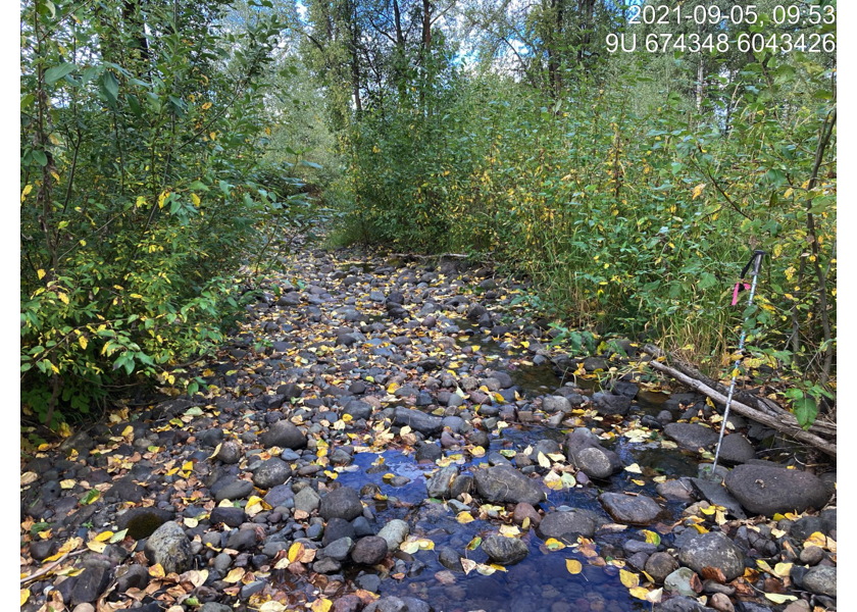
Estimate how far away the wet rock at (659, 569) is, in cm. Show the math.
Edge pixels: (649, 575), (671, 555)
Actual size ≈ 11.7 cm
Size in the image = √((671 − 649)² + (575 − 555)²) = 30 px
Focal length ≈ 540 px
Depth = focal length × actual size ÷ size in the image = 540 × 11.7 ÷ 30 = 210.6 cm
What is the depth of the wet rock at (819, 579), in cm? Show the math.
Edge pixels: (801, 581), (836, 581)
Actual size ≈ 12.4 cm
Size in the image = 836 − 801 = 35 px
Depth = focal length × actual size ÷ size in the image = 540 × 12.4 ÷ 35 = 191.3 cm
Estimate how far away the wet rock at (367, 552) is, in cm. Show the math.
Edge pixels: (351, 550), (388, 550)
Actual size ≈ 15.0 cm
Size in the image = 388 − 351 = 37 px
Depth = focal length × actual size ÷ size in the image = 540 × 15.0 ÷ 37 = 218.9 cm
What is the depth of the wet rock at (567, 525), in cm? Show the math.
Edge pixels: (538, 527), (596, 527)
Actual size ≈ 26.0 cm
Size in the image = 596 − 538 = 58 px
Depth = focal length × actual size ÷ size in the image = 540 × 26.0 ÷ 58 = 242.1 cm
